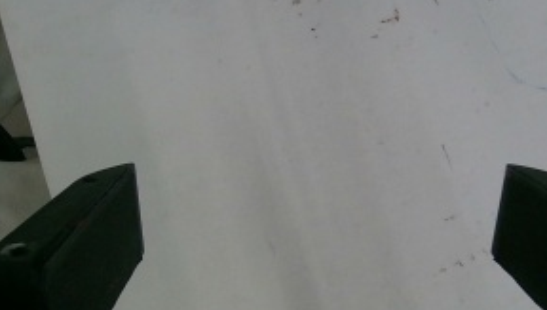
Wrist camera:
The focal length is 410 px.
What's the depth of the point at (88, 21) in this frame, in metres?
Approximately 0.268 metres.
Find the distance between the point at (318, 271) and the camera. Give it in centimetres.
Estimated at 24.5 centimetres.
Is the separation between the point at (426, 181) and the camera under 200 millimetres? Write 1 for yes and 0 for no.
0
